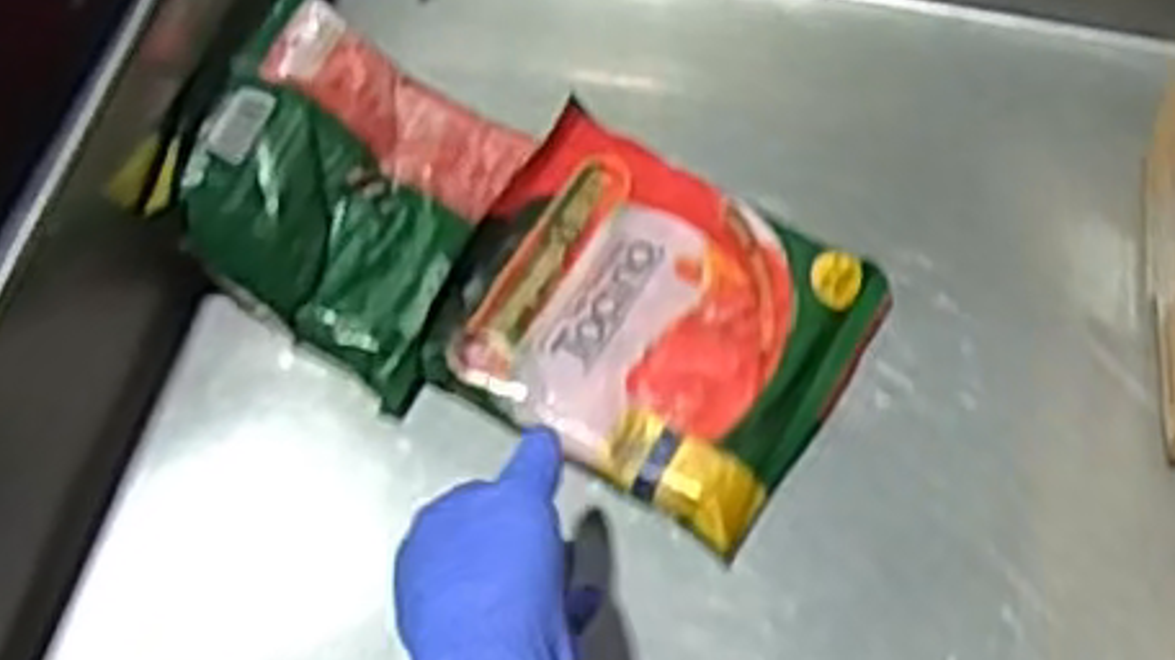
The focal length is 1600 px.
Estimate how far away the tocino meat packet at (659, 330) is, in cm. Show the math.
Opposite edges: (484, 216), (821, 428)
True span: about 16.8 cm
Span in the image = sqrt((821 - 484)^2 + (428 - 216)^2) = 398 px
Distance = focal length * true span / span in the image = 1600 * 16.8 / 398 = 67.5 cm
